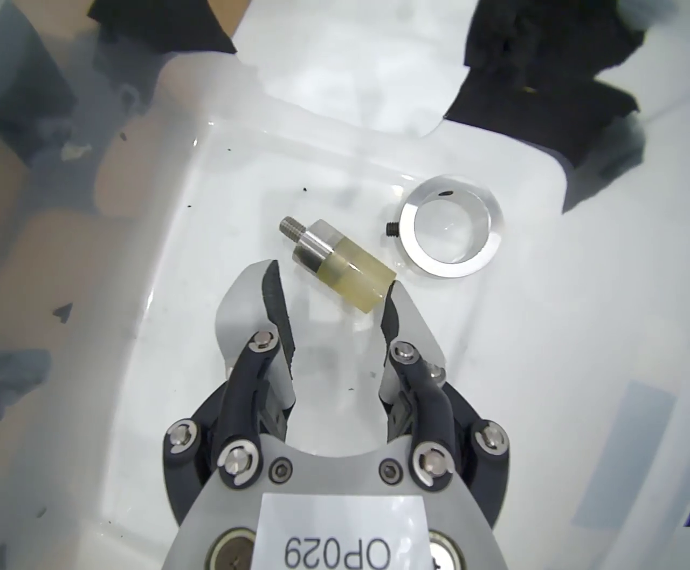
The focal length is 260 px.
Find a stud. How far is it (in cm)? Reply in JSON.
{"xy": [340, 266], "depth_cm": 12.0}
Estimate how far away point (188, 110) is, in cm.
12.7
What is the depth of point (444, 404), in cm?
7.3
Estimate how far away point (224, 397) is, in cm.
7.4
